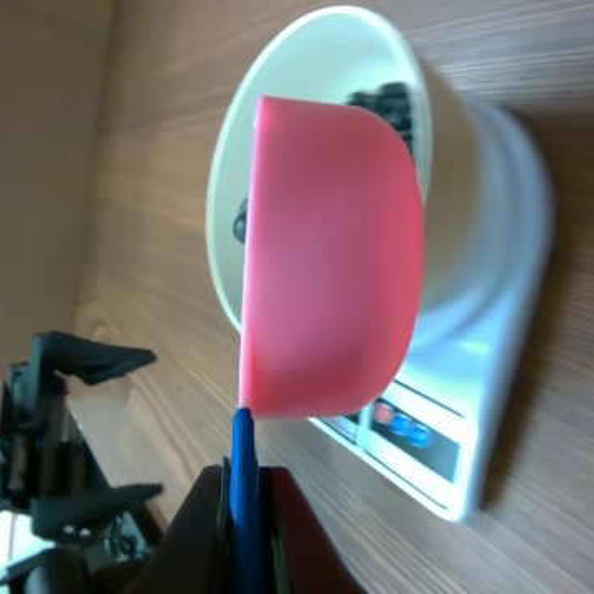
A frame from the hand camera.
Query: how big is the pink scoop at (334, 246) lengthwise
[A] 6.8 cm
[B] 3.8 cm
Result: A
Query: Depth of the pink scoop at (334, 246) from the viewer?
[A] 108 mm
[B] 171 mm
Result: A
